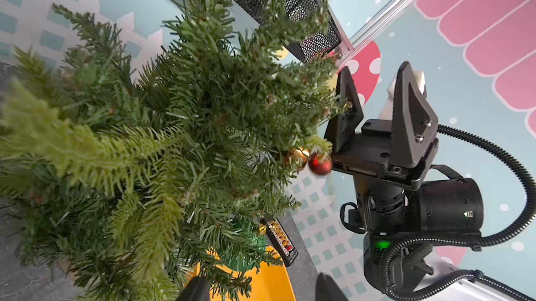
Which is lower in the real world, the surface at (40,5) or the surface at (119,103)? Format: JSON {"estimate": "surface at (40,5)"}
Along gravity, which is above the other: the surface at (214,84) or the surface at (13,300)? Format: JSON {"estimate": "surface at (214,84)"}
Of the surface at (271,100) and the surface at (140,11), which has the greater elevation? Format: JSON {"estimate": "surface at (271,100)"}
